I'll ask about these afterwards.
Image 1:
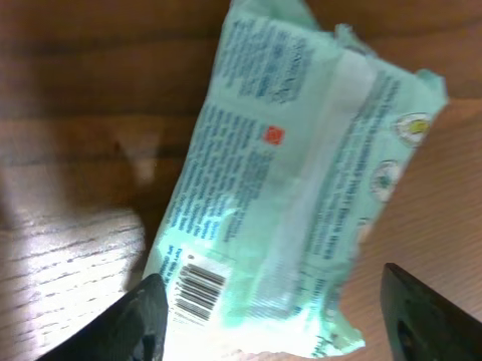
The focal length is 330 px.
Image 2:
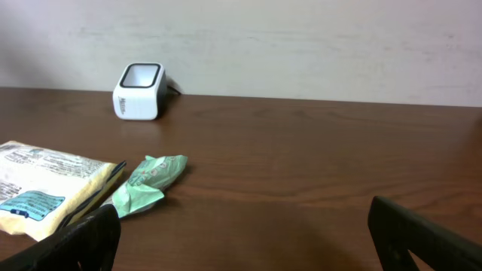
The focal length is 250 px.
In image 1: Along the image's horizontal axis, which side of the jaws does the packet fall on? right
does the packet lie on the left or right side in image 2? left
